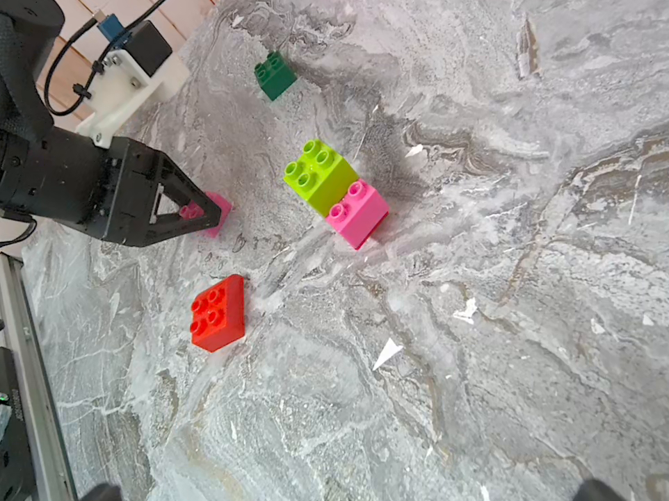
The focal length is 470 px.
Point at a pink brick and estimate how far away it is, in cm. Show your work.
Pixel: (361, 210)
Endpoints: (340, 234), (376, 191)
Span in pixels = √((376 - 340)² + (234 - 191)²) = 56 px
True span ≈ 3.2 cm
Distance from the camera = focal length · true span / span in pixels = 470 · 3.2 / 56 = 26.9 cm
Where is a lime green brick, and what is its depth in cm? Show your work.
Pixel: (319, 176)
Endpoints: (300, 158), (343, 197)
Span in pixels = √((343 - 300)² + (197 - 158)²) = 58 px
True span ≈ 3.5 cm
Distance from the camera = focal length · true span / span in pixels = 470 · 3.5 / 58 = 28.4 cm
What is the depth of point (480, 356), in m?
0.235
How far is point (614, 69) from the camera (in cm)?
26.9
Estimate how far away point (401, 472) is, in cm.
23.0
